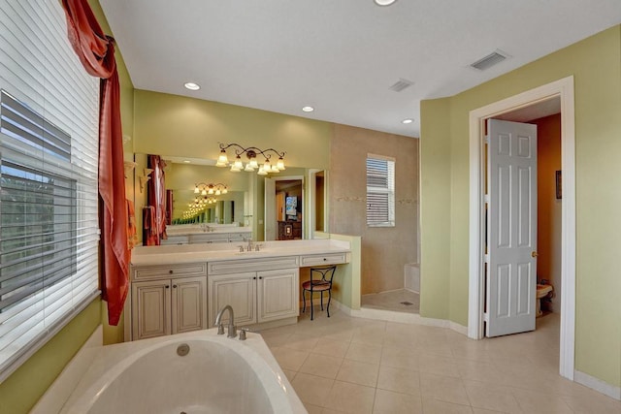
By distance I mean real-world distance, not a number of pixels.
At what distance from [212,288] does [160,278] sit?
0.48m

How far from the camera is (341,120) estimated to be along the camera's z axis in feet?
12.8

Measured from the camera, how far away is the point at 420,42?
2.16 m

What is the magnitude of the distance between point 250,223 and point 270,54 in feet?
6.27

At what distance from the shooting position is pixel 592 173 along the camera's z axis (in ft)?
6.98

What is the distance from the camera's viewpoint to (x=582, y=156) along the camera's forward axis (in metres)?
2.18

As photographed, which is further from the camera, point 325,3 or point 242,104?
point 242,104

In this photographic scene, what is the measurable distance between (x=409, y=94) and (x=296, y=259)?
2.22m

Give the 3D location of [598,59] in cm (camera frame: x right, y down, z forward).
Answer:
(211, -108, 209)

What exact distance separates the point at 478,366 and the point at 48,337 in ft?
9.53

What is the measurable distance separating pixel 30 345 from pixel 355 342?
2472 millimetres

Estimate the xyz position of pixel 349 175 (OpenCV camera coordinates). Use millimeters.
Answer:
(565, -460, 4094)

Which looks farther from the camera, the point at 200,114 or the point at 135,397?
the point at 200,114

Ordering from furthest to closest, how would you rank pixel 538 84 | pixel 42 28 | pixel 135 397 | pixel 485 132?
pixel 485 132 > pixel 538 84 > pixel 135 397 > pixel 42 28

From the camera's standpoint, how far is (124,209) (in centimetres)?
179

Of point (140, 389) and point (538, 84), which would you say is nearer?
point (140, 389)

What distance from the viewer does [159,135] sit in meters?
3.05

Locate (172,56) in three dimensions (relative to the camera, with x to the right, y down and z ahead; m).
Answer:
(-1.14, -1.24, 2.35)

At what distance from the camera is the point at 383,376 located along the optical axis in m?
2.25

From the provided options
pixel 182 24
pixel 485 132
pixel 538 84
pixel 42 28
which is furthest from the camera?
pixel 485 132

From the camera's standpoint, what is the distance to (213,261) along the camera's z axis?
2.83 metres

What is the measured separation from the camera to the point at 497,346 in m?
2.75

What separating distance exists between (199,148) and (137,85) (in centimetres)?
83
